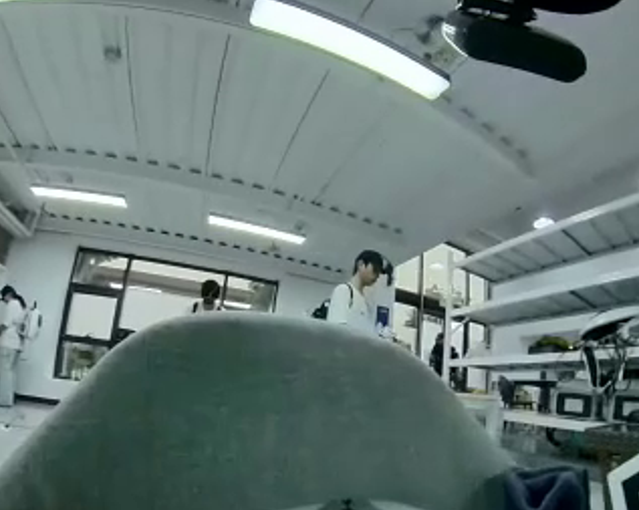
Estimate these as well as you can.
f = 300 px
The range from the camera to the spot at pixel column 414, row 321 is 6.51 m.
From where the picture was taken, the cloth @ column 551, row 496 is about 0.13 m away.
From the lens, the spot at pixel column 77, row 210 is about 4.10 m away.
Relative to the camera, the spot at pixel column 101, row 142 sits at a depth of 2.93 m.
